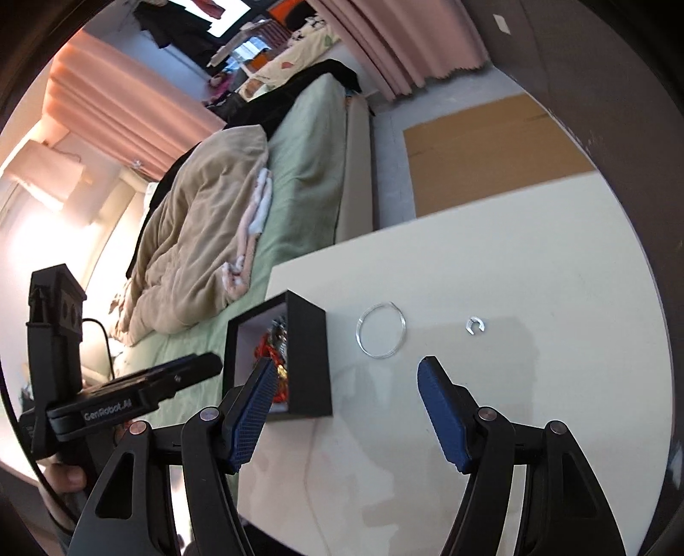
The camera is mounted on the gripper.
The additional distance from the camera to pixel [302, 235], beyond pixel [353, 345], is 23.9 centimeters.
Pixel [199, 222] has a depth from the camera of 52.7 centimeters.
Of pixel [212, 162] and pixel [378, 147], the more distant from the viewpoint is pixel [378, 147].
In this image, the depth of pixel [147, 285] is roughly 79.9 centimeters.
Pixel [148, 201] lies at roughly 101.5 centimeters from the camera.
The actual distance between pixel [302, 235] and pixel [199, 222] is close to 26.4 centimeters.
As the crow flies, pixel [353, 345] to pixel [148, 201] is 138.0 centimeters.
